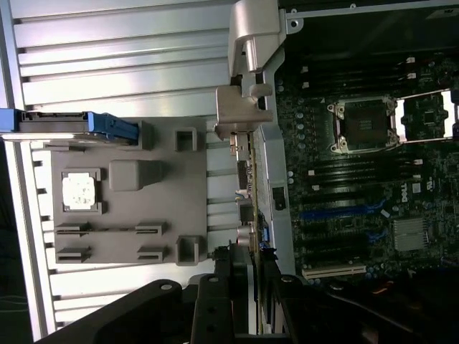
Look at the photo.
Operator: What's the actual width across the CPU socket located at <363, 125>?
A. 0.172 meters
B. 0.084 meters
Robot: B
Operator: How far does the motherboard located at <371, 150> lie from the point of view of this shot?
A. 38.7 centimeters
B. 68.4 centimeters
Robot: A
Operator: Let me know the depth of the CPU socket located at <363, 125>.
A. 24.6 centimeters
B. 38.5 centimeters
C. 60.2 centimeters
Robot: B
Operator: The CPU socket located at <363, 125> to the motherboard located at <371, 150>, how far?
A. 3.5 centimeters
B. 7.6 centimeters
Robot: A
